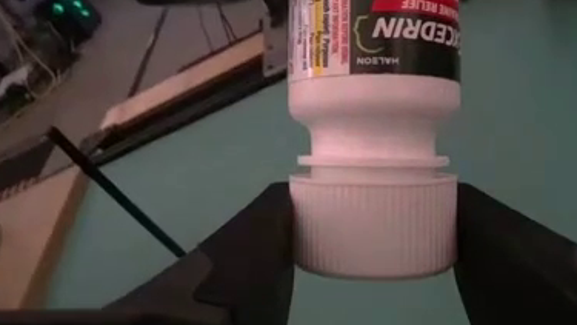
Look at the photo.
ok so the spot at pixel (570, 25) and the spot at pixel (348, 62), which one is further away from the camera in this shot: the spot at pixel (570, 25)
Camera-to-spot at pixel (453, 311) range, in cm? 30.6 centimeters
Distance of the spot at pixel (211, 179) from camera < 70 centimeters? yes
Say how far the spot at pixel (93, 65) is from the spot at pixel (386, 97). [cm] 403.7 centimeters
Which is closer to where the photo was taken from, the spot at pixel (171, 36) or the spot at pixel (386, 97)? the spot at pixel (386, 97)
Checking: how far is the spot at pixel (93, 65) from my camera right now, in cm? 378.1 centimeters
